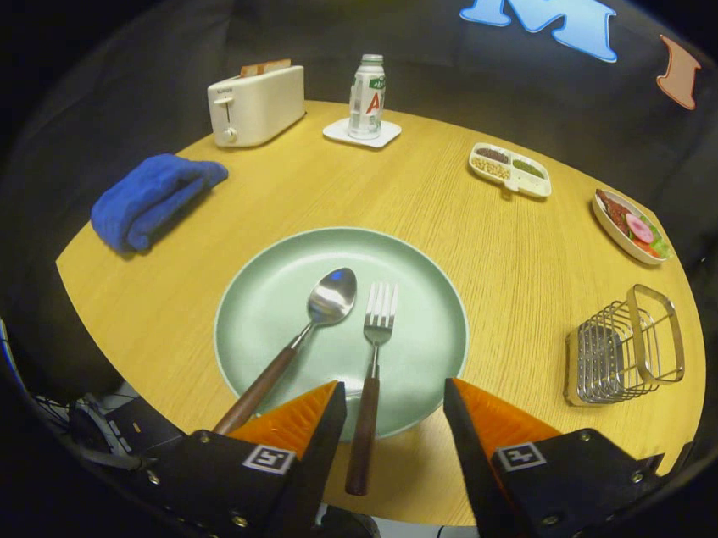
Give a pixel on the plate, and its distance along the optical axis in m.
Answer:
(425, 297), 0.243 m

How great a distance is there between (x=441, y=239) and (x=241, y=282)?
21.6 cm

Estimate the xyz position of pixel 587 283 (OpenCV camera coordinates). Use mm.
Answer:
(279, 19, 258)

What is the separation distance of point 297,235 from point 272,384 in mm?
159

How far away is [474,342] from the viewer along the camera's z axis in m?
0.222

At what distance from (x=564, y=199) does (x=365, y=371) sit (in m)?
0.463

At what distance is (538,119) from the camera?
44.2 centimetres

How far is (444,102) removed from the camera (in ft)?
1.740

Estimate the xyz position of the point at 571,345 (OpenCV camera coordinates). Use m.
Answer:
(0.209, 0.088, 0.208)

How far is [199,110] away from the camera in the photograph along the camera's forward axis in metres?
0.507

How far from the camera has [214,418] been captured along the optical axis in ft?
0.583

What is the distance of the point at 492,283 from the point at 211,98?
22.63 inches

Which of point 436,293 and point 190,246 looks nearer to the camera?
point 436,293

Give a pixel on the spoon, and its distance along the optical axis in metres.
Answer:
(307,331), 0.216 metres

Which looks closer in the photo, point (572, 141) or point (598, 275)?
point (598, 275)

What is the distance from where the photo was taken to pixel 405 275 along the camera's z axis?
0.851 feet

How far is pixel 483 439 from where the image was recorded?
79 mm

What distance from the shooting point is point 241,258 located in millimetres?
286

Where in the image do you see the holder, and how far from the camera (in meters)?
(625, 348), 0.191 meters

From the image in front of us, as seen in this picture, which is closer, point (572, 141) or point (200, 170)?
point (200, 170)

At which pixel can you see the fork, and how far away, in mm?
(371, 374), 194 mm
